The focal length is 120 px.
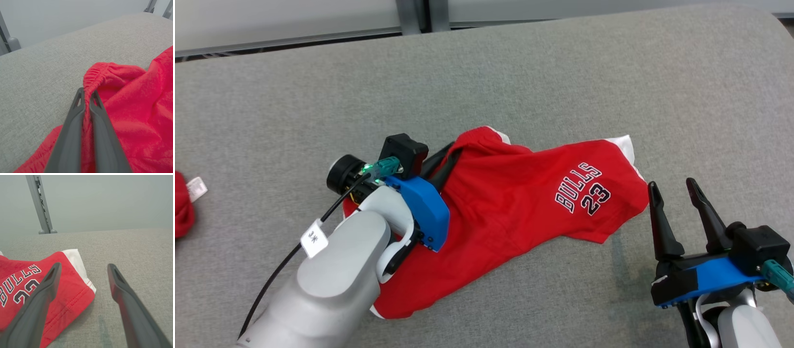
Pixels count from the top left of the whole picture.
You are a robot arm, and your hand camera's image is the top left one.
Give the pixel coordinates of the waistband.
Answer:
(95,74)

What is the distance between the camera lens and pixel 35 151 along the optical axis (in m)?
0.119

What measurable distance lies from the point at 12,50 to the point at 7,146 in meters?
0.481

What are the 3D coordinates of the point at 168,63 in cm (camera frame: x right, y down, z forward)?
(12.0, -3.4, 16.4)

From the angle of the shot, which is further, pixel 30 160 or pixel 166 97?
pixel 166 97

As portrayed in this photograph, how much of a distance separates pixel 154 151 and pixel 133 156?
20 mm

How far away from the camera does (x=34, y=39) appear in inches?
20.85

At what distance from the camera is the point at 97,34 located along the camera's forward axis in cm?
28.7

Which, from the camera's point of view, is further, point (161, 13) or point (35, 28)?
point (161, 13)

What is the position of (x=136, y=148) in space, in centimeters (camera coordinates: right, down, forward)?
(4.7, 5.9, 10.9)

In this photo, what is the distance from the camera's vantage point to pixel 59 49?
0.242 meters

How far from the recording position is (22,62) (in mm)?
212

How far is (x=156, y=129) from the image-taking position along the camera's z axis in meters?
0.120

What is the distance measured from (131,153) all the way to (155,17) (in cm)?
48.1

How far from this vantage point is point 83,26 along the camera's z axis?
2.104ft

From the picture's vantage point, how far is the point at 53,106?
154mm

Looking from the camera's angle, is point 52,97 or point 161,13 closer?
point 52,97

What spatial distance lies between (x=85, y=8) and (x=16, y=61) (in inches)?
20.36
